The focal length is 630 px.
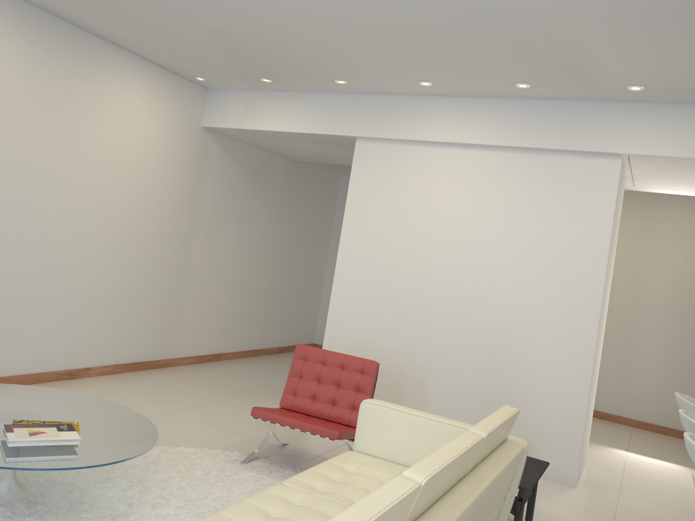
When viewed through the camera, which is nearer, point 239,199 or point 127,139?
point 127,139

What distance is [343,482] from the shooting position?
324 cm

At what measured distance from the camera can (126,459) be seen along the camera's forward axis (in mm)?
3174

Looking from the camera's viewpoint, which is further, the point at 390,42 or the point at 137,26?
the point at 137,26

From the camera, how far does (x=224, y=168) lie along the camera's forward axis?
7581 mm

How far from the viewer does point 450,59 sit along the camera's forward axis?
481cm

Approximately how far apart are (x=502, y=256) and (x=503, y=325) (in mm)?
601

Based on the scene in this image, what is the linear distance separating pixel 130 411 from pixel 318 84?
3611mm

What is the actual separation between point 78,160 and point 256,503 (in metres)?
4.06

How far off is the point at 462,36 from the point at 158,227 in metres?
3.93

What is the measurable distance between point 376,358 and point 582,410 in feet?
6.15

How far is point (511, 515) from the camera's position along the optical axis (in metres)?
4.41

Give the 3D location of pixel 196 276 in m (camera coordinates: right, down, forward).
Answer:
(-1.77, 0.19, 7.43)

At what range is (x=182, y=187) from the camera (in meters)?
6.98

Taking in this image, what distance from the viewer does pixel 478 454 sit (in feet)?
9.04

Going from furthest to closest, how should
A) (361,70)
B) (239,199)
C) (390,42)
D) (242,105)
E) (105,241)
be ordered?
(239,199), (242,105), (105,241), (361,70), (390,42)

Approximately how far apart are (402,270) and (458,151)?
124 centimetres

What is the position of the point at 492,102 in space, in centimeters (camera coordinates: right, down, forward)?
(132, -143, 565)

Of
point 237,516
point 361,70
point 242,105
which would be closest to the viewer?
point 237,516

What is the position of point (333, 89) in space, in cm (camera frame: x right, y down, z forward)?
(-14, -171, 624)

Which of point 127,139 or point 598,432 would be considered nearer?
point 127,139

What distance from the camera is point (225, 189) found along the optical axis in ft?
25.1

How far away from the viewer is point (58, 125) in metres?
5.46
